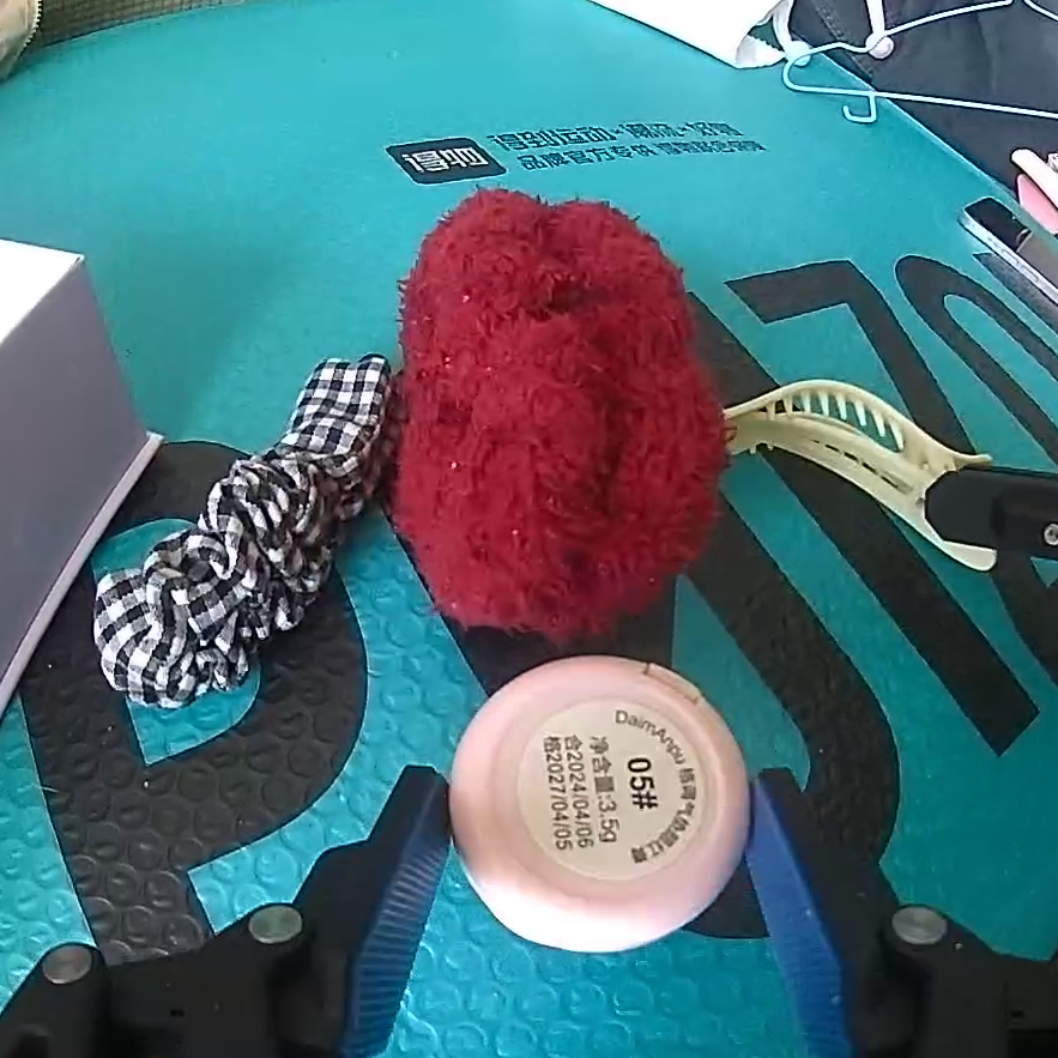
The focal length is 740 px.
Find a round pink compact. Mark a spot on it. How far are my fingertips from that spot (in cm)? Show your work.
Where the fingertips would meet: pixel (596, 775), depth ≈ 13.1 cm
Round pink compact: pixel (598, 791), depth ≈ 11.2 cm
Forward = object depth − fingertip depth = 11.2 − 13.1 = -1.9 cm
Right of the fingertips ≈ 0.0 cm
Down from the fingertips ≈ -0.3 cm
Straight-line distance = √(forward² + right² + down²) = √((-1.9)² + 0.0² + (-0.3)²) = 1.9 cm
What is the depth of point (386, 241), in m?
0.220
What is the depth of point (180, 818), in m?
0.121
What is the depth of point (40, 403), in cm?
11.0
